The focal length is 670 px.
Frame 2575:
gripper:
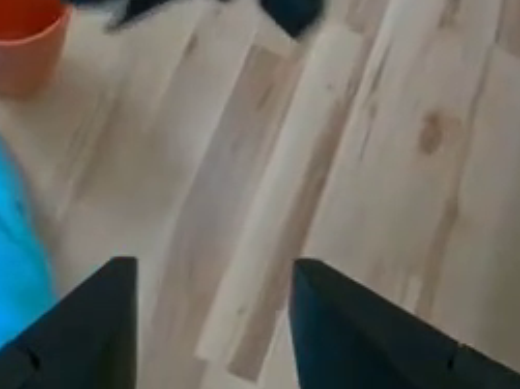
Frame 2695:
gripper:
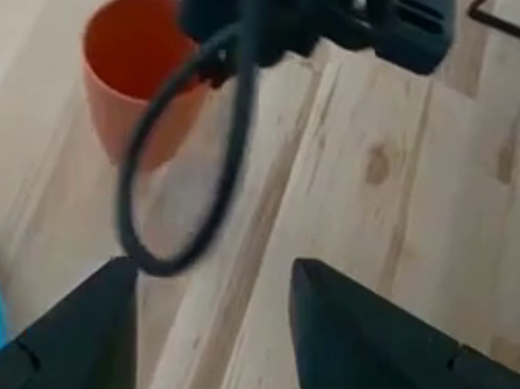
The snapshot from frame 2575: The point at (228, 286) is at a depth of 454 mm.
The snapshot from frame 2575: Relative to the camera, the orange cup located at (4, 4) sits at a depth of 423 mm.
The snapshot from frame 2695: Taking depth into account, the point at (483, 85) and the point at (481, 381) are 581 mm apart.
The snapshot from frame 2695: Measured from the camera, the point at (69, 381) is 64 mm away.
